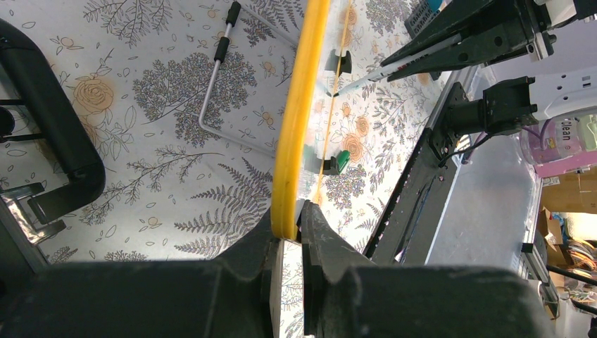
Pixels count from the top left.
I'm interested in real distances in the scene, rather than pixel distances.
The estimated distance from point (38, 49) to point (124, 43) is 6.3 centimeters.
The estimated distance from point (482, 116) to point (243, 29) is 45.7 centimeters.
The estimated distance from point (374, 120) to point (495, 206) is 46.8 centimeters.
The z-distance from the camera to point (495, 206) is 72.7 centimeters.
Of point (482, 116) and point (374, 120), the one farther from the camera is point (482, 116).
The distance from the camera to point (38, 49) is 21.5 centimeters.
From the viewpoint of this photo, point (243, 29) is 34.0 centimeters away.
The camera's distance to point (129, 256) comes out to 25.1 centimeters.
